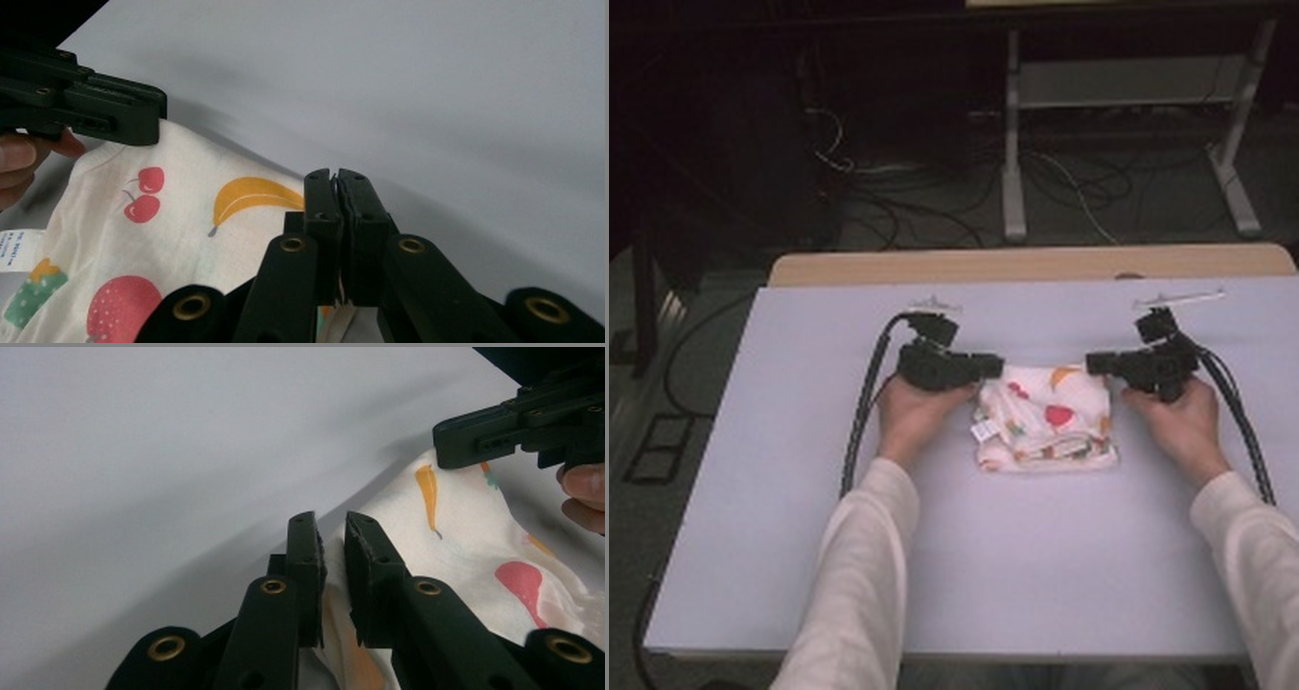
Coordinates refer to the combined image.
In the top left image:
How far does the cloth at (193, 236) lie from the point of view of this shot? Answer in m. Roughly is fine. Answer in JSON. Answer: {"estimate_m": 0.12}
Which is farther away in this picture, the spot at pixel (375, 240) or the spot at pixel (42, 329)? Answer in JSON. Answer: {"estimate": "spot at pixel (42, 329)"}
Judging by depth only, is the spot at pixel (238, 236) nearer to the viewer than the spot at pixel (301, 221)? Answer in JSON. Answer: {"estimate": false}
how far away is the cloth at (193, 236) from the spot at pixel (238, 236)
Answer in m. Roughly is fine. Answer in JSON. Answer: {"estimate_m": 0.02}
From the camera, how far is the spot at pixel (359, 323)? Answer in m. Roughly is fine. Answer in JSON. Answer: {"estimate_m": 0.09}
